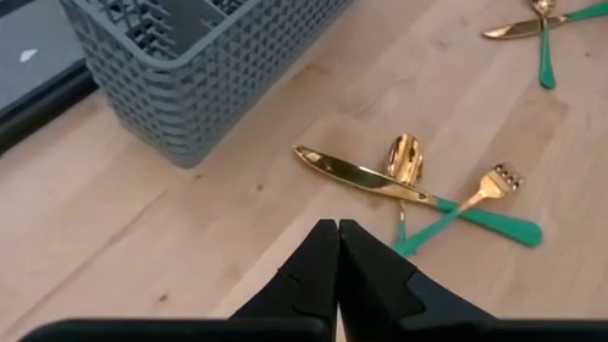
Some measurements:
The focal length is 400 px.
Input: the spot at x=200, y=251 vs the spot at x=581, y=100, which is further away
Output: spot at x=581, y=100
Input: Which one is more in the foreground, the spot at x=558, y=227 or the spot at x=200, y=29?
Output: spot at x=200, y=29
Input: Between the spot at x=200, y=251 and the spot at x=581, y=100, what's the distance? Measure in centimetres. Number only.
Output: 43.2
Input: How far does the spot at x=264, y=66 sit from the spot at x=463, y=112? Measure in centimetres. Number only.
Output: 21.2
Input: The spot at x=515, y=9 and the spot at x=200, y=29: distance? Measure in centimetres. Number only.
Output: 41.0
